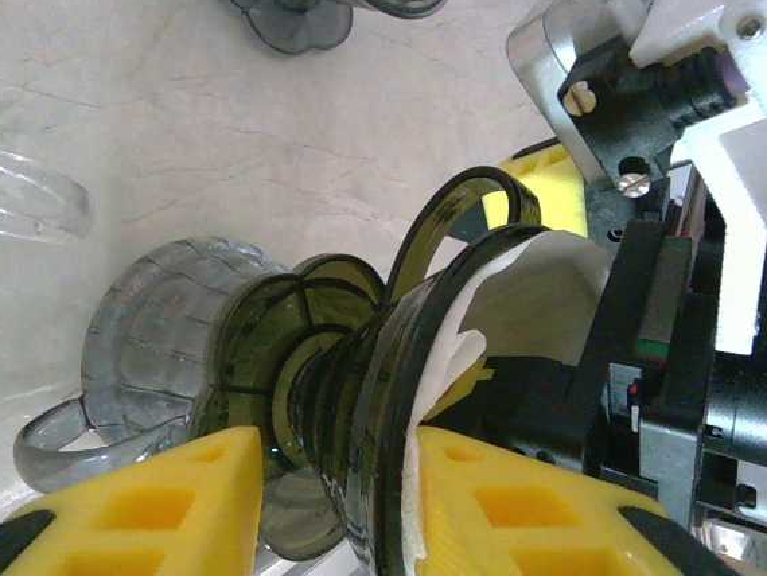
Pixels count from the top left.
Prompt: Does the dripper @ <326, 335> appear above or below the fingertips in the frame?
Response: In the frame, the dripper @ <326, 335> is above the fingertips.

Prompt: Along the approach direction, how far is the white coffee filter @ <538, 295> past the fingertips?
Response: The white coffee filter @ <538, 295> lies ahead of the gripper tips, along the gripper axis, by 5.2 cm.

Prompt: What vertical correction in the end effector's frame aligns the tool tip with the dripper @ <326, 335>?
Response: The up/down offset of the dripper @ <326, 335> from the tool axis, in the tool frame, is 2.8 cm down.

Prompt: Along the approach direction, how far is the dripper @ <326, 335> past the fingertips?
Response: The dripper @ <326, 335> lies ahead of the gripper tips, along the gripper axis, by 7.7 cm.

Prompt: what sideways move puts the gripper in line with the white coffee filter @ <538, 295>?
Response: I need to move sideways to line up with the white coffee filter @ <538, 295>, and the move is 5.5 cm right.

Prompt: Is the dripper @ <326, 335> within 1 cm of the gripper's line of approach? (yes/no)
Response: no

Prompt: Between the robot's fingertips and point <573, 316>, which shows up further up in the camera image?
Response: In the camera image, point <573, 316> appears further up.

